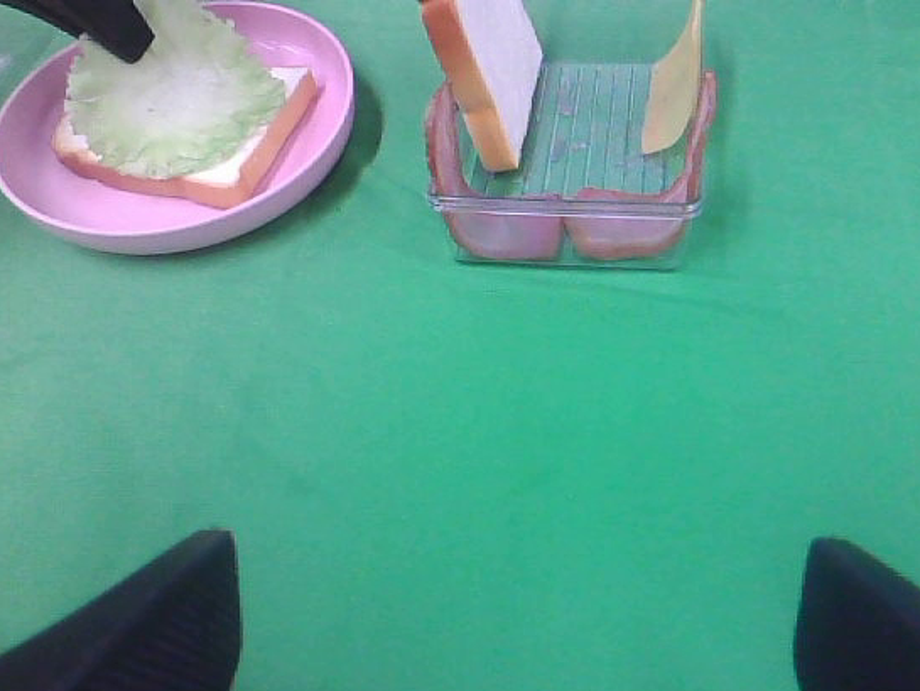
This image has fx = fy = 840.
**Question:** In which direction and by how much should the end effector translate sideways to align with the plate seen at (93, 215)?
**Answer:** Left by 23.2 centimeters.

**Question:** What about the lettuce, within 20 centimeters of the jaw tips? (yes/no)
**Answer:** No.

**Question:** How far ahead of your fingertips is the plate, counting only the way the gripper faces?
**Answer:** 37.9 centimeters.

